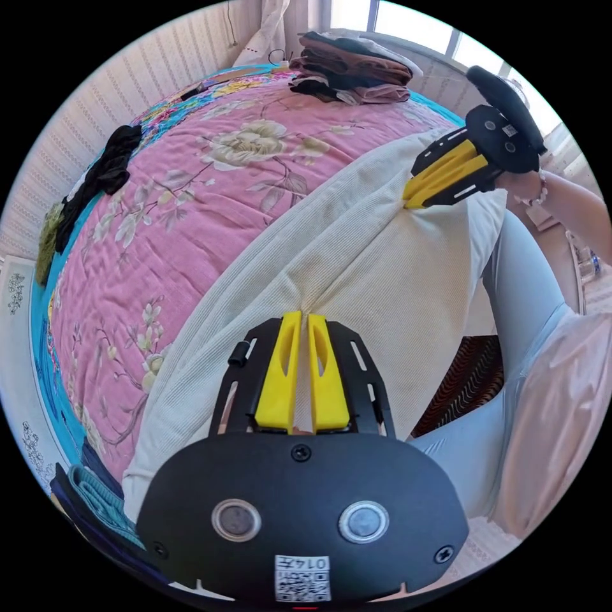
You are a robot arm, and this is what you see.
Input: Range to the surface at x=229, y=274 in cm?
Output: Its depth is about 18 cm.
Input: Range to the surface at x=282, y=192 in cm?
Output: It's about 21 cm away.
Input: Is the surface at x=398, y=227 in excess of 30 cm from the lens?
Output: no
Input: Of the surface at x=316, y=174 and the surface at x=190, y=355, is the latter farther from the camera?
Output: no
